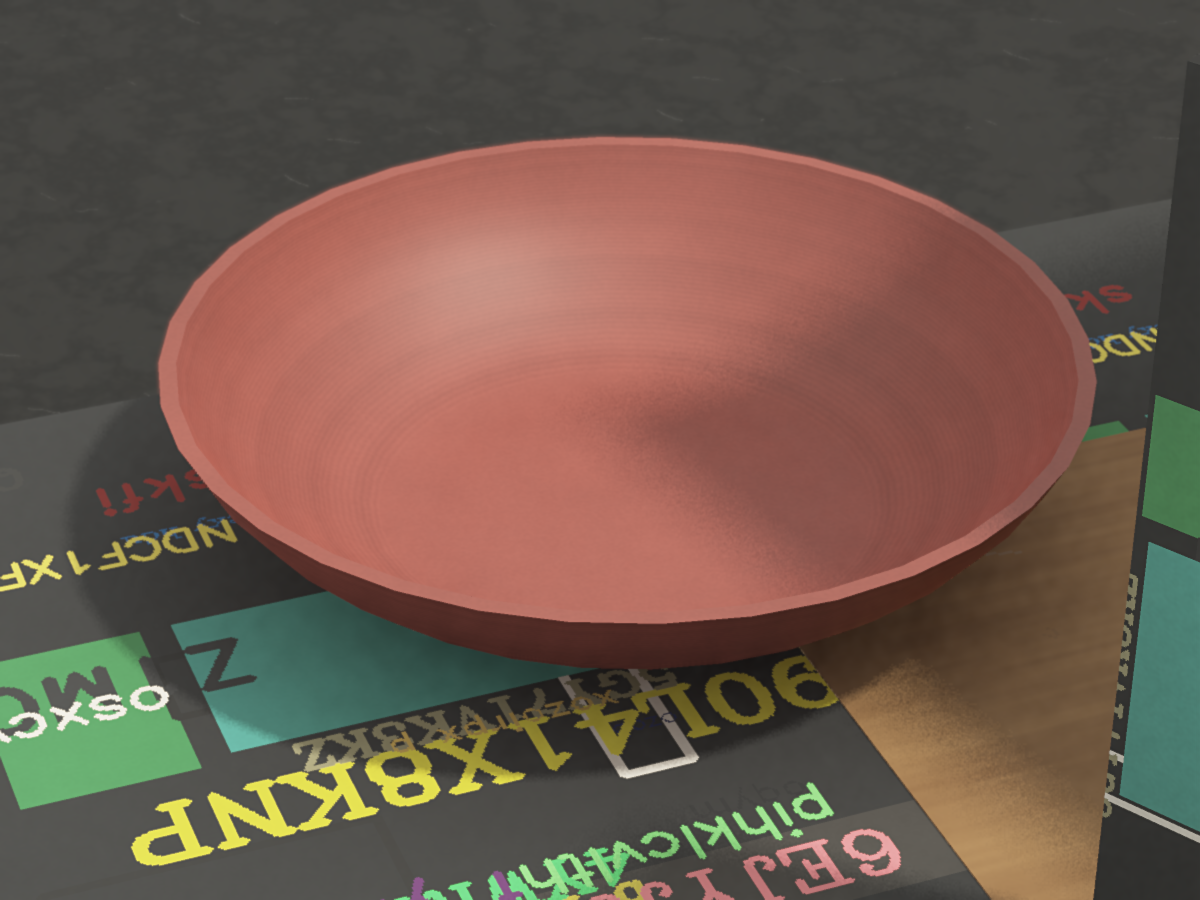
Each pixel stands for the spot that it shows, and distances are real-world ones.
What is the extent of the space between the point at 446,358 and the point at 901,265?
3.38 inches

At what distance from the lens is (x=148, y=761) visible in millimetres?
516

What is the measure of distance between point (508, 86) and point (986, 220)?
0.427 m

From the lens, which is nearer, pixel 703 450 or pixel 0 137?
pixel 703 450

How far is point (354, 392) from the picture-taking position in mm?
590

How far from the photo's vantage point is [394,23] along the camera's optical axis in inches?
107.78

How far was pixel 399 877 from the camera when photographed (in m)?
0.493

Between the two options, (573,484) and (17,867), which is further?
(573,484)

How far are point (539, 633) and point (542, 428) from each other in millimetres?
102

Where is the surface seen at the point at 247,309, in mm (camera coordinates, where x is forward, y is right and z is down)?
(582, -63, -25)

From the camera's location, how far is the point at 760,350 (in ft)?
1.992

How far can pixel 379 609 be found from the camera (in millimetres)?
508

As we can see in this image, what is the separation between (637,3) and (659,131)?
0.238 metres

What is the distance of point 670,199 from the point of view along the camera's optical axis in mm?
620

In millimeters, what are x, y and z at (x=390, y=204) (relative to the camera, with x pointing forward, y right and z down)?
(608, -39, -46)

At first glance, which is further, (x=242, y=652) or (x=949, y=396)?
(x=949, y=396)

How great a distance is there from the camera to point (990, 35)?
2.723 m
